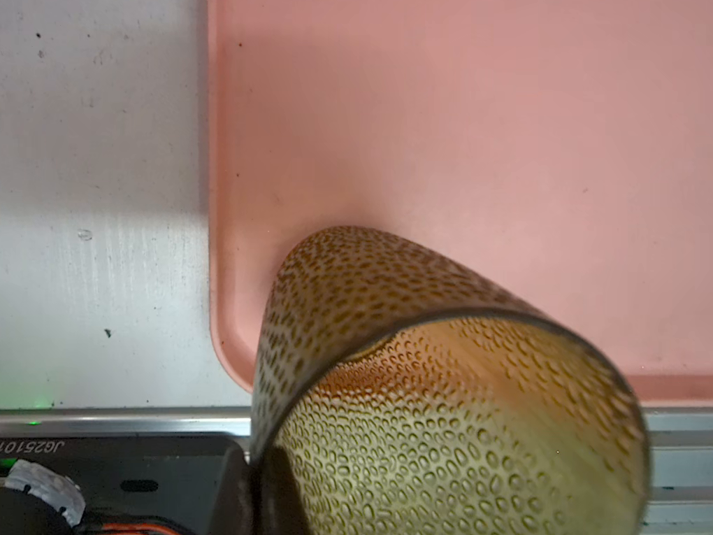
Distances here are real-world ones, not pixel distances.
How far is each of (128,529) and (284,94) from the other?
0.623 ft

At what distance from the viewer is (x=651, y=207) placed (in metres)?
0.206

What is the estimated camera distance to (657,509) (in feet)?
0.891

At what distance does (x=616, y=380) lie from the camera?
118mm

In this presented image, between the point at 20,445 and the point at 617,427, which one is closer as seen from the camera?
the point at 617,427

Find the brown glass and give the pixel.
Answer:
[448, 417]

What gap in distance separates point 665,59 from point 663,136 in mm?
26

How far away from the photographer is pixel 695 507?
0.903 feet

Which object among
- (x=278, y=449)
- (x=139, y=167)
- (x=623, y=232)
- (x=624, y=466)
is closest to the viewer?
(x=278, y=449)

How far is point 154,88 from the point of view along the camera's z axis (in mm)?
147

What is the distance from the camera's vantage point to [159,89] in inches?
5.80

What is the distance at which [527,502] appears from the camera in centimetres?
13.4

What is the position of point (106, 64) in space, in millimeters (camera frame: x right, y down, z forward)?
(-84, -64, 140)

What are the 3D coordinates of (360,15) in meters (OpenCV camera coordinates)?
(0.001, -0.078, 0.152)

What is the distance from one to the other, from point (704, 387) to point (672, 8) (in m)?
0.149

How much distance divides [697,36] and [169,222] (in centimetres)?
19.4

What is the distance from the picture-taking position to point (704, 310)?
231mm

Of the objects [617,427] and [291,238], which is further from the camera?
[291,238]
